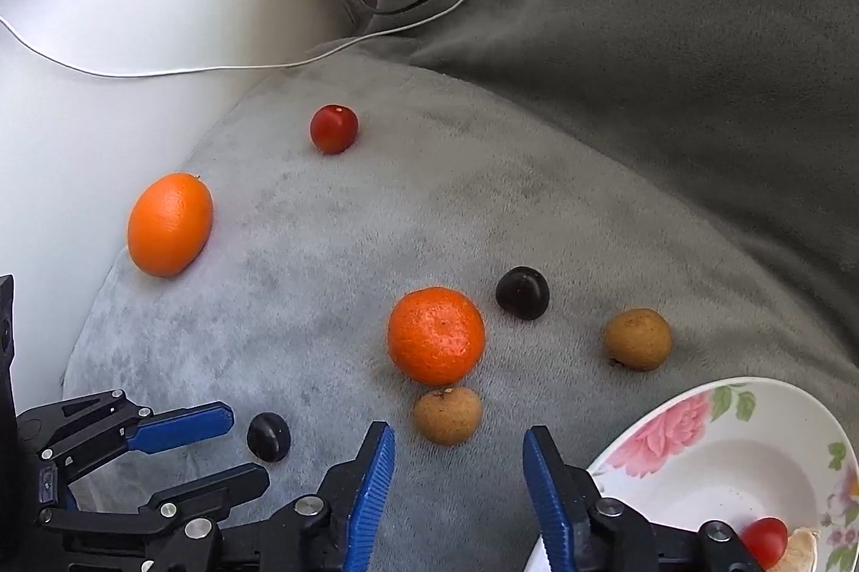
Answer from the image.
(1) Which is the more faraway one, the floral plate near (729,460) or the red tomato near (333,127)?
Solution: The red tomato.
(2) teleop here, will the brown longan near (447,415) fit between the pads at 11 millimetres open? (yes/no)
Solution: No.
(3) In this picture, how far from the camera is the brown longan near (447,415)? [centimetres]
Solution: 14.5 centimetres.
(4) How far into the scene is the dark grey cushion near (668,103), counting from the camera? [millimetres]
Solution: 148 millimetres.
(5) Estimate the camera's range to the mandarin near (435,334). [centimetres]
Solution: 14.5 centimetres.
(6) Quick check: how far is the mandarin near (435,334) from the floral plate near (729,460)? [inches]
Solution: 5.5 inches.
